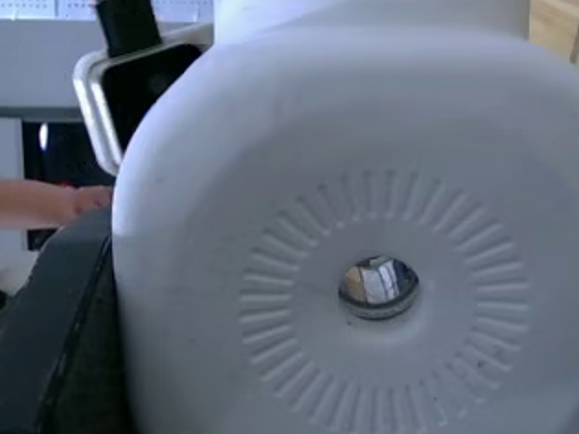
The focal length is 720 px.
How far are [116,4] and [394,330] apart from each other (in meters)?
0.189

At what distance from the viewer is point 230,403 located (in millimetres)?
80

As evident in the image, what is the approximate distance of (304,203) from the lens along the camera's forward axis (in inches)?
2.84

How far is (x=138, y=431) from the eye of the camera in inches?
3.25

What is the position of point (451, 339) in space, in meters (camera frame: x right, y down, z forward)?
(0.017, 0.013, 0.077)

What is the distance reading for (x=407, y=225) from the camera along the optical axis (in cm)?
7.3

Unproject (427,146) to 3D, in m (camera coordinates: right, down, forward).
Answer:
(0.013, -0.007, 0.069)

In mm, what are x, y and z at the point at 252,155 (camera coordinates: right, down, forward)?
(-4, -6, 70)

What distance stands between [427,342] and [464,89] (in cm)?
2.8

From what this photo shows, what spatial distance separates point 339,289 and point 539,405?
0.080 feet

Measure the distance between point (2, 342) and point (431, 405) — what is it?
44mm

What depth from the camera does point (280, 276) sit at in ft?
0.247

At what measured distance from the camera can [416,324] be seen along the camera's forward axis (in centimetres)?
7.8

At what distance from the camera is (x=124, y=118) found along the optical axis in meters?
0.246

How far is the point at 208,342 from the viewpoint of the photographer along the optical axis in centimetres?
7.7

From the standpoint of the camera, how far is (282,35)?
0.232 feet

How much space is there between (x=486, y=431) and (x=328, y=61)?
43 millimetres
